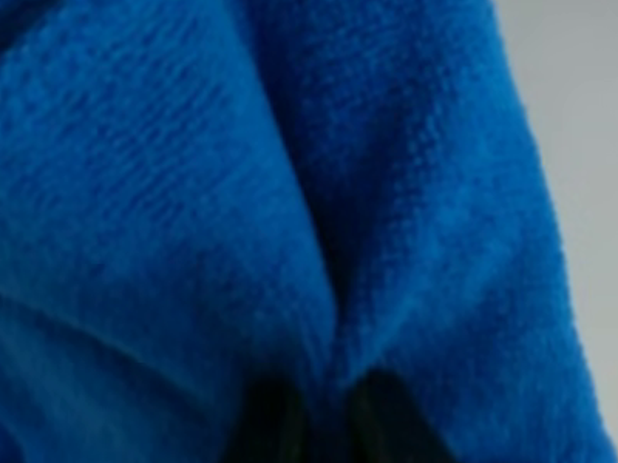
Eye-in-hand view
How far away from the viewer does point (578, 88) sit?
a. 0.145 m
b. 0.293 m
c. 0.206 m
b.
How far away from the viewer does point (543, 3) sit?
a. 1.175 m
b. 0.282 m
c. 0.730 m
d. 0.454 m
b.
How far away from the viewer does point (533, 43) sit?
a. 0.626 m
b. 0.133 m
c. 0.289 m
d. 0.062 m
c.
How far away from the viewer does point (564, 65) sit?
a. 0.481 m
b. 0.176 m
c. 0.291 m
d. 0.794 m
c.
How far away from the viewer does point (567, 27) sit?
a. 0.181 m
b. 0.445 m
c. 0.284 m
c.
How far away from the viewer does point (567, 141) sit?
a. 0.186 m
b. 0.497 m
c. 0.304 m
c.
